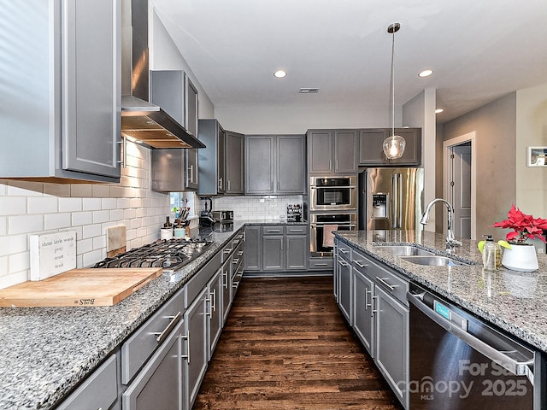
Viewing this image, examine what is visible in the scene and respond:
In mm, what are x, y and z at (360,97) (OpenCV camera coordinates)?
(1421, -1757, 4641)

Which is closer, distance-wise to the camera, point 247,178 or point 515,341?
point 515,341

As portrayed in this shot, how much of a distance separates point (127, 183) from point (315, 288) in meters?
2.86

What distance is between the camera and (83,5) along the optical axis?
106 centimetres

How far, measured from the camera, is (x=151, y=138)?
2.04 metres

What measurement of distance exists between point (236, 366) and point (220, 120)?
407 cm

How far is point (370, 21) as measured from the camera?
261 centimetres

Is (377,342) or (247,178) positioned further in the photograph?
(247,178)

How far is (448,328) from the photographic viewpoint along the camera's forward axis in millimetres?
1138

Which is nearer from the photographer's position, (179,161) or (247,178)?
(179,161)

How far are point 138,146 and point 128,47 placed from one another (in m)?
0.77

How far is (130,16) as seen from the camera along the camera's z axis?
1.74 m

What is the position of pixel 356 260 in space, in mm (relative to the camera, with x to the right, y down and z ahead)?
(704, 473, 2393)

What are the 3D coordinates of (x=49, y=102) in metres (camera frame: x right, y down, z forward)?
(-0.72, -0.33, 0.91)

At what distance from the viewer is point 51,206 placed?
1359mm

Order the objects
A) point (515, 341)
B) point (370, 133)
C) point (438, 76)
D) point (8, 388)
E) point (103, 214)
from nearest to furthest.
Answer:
point (8, 388) < point (515, 341) < point (103, 214) < point (438, 76) < point (370, 133)

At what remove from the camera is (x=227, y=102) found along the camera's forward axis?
4.80 metres

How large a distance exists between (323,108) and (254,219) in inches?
92.2

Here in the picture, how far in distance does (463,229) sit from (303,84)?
4.64 metres

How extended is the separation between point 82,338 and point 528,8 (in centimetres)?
379

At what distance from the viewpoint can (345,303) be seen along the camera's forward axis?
8.95 ft

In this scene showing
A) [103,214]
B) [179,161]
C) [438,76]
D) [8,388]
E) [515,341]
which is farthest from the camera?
[438,76]

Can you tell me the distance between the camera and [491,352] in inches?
36.5
